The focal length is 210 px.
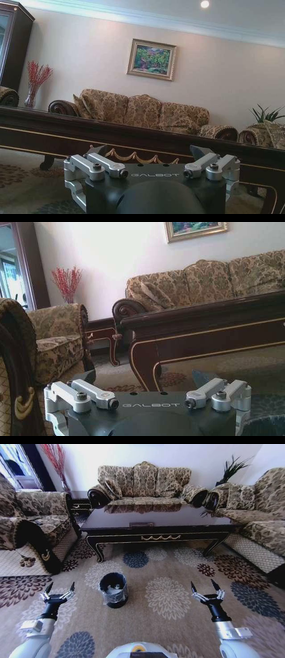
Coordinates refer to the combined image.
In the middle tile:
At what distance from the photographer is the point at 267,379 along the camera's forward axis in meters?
1.240

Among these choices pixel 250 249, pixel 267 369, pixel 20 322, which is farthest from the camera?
pixel 250 249

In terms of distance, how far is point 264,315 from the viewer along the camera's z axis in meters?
0.812

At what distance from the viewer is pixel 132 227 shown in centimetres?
277.0

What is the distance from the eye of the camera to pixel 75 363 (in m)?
1.244

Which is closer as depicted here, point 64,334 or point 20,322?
point 20,322

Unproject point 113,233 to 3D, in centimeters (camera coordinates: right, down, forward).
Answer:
(-38.8, -129.4, 278.1)

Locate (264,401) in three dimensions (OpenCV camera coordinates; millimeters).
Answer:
(575, 345, 1010)

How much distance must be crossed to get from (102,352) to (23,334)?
212.9 centimetres

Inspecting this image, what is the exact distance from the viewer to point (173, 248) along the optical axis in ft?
9.132

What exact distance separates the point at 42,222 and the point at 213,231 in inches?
92.00

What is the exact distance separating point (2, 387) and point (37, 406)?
6.97 inches

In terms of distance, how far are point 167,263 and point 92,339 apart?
4.818ft

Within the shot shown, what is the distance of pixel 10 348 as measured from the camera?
701 mm

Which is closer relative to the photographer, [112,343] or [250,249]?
[112,343]

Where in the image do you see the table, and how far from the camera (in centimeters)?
[217, 329], 82.1 centimeters

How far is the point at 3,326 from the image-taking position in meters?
0.645

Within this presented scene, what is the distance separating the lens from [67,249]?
2.813 meters
